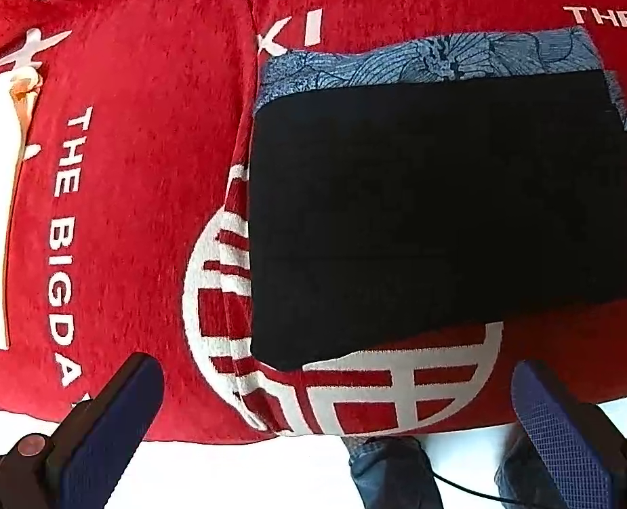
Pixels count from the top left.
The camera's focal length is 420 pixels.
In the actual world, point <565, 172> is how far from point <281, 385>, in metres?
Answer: Just about 0.275 metres.
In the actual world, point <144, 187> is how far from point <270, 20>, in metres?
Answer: Just about 0.225 metres.
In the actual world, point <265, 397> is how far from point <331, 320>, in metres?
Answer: Just about 0.146 metres.
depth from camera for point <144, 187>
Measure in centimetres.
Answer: Somewhere near 37.2 centimetres.
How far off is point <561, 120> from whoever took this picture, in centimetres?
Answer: The camera is 23.2 centimetres from point <561, 120>.
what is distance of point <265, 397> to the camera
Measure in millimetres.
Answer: About 362 millimetres from the camera.
